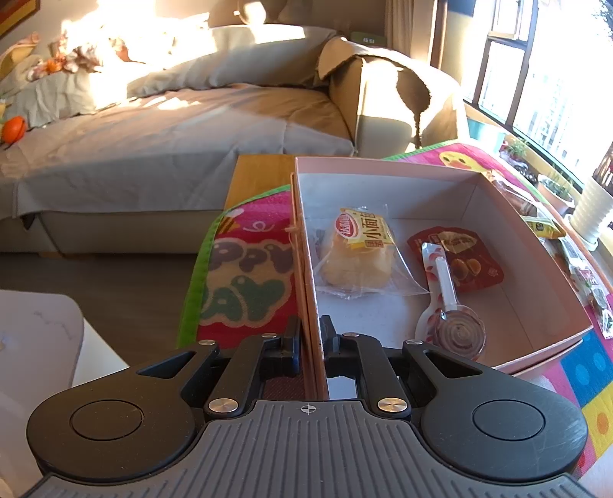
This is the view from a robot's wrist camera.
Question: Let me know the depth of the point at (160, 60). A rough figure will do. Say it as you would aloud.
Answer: Eighty-eight centimetres.

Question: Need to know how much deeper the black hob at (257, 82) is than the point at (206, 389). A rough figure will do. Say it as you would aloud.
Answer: No black hob in this image.

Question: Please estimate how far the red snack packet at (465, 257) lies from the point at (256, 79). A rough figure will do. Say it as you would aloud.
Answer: One hundred ten centimetres.

